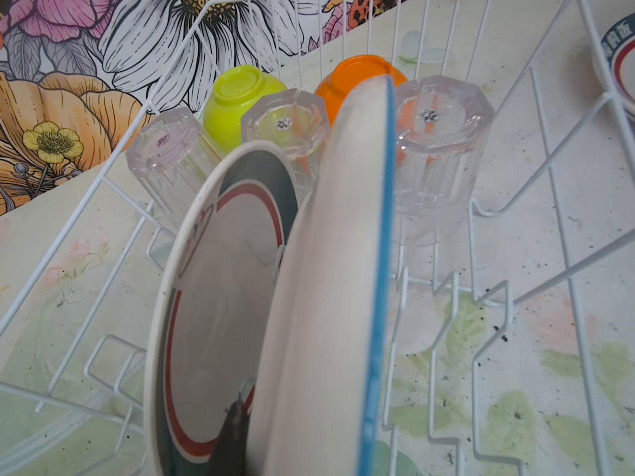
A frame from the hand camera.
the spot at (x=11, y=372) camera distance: 26.2 cm
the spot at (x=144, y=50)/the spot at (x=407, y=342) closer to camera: the spot at (x=407, y=342)
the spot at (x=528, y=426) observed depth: 22.6 cm
